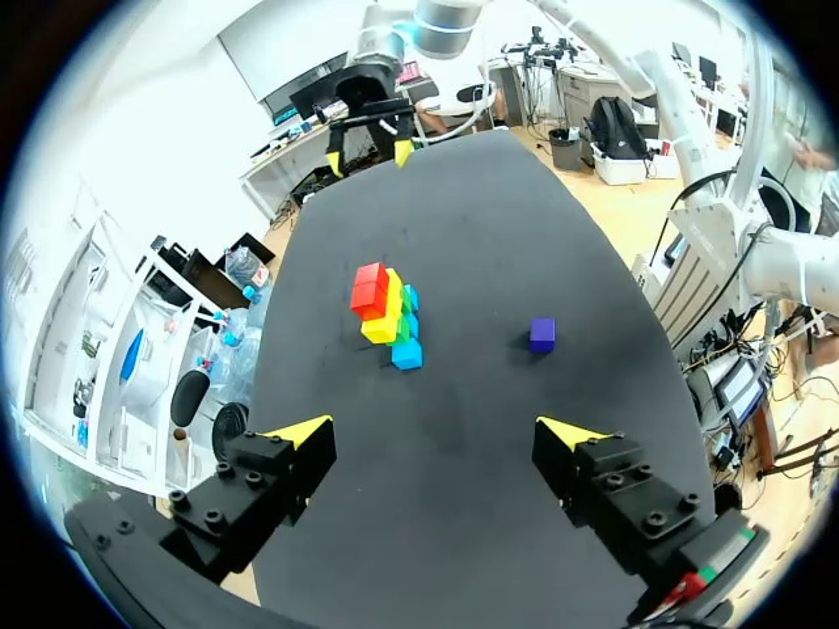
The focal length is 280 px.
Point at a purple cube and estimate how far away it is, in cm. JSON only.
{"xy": [544, 334], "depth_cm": 30.3}
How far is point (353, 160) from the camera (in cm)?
279.1
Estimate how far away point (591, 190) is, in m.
1.486
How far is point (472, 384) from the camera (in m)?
0.331
